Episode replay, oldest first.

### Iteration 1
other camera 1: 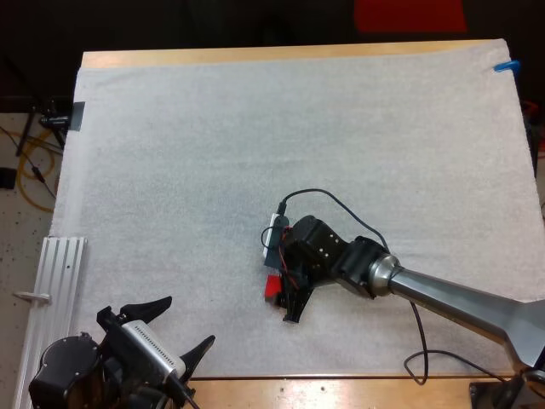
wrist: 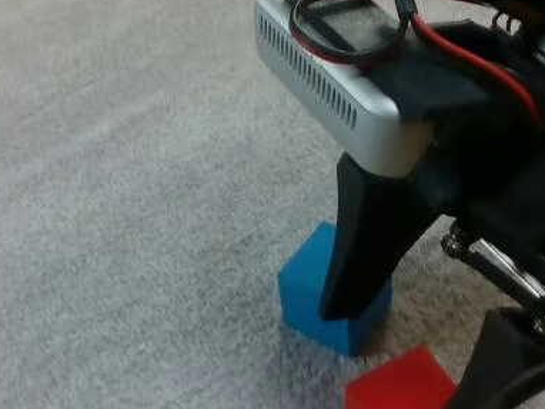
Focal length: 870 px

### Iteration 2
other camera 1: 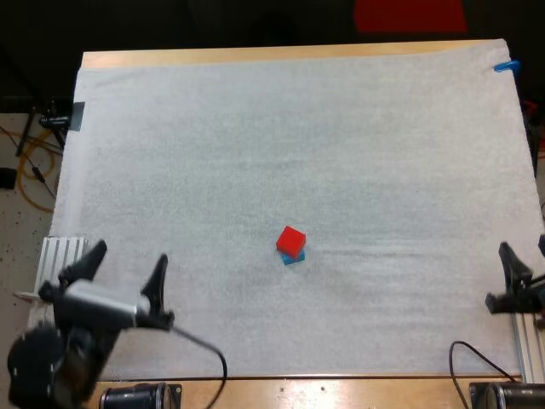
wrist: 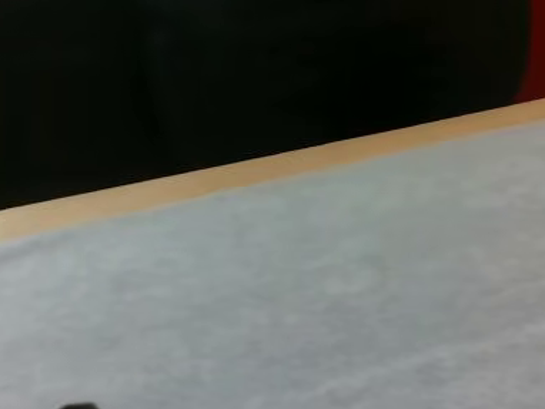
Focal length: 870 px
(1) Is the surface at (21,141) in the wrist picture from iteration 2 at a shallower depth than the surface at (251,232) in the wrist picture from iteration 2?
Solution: no
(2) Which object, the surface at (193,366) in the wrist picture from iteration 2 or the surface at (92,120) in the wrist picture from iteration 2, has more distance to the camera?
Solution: the surface at (92,120) in the wrist picture from iteration 2
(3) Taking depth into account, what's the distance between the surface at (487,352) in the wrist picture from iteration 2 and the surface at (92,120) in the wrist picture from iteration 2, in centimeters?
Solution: 62.5 cm
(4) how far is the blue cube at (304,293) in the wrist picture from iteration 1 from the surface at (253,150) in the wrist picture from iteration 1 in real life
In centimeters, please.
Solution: 12.6 cm
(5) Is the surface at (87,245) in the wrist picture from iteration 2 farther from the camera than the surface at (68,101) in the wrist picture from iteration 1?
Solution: yes
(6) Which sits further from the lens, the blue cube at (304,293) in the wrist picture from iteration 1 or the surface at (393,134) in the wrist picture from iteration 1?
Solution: the blue cube at (304,293) in the wrist picture from iteration 1
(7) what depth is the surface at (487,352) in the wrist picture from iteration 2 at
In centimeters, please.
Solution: 51.7 cm
